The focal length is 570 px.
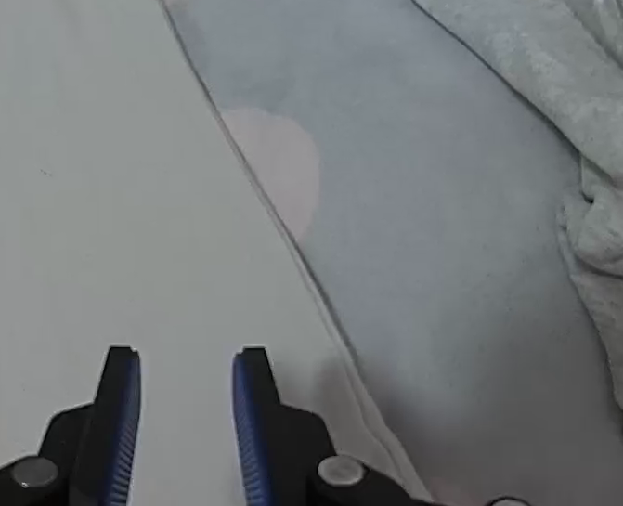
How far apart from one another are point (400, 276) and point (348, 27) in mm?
107

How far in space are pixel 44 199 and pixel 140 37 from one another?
0.290 feet

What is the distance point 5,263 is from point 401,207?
0.531 ft

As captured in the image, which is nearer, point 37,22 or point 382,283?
point 382,283

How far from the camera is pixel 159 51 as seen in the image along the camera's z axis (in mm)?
239

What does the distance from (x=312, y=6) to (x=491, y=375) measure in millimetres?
165

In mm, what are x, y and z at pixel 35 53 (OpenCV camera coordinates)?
(-141, -105, 262)

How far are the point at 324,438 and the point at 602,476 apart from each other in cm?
10.6

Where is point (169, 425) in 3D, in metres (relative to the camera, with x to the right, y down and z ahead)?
(-0.045, 0.057, 0.179)

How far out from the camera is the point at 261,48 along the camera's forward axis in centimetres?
22.9

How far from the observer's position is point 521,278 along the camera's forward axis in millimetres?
173

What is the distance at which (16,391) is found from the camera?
194 mm

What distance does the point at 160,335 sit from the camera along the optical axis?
7.50 inches

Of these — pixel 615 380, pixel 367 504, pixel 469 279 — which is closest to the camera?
pixel 367 504

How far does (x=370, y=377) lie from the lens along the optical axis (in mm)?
173

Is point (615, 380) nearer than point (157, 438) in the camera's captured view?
Yes

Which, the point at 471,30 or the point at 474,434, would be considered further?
the point at 471,30

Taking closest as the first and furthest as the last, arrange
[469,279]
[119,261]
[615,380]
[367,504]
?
[367,504] < [615,380] < [469,279] < [119,261]

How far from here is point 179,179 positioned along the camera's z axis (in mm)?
211

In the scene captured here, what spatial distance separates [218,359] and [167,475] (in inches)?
1.67

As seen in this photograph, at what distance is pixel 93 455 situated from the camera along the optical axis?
82mm

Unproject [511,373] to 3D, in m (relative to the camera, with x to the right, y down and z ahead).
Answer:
(0.061, 0.036, 0.163)

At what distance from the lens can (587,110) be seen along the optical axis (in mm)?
157
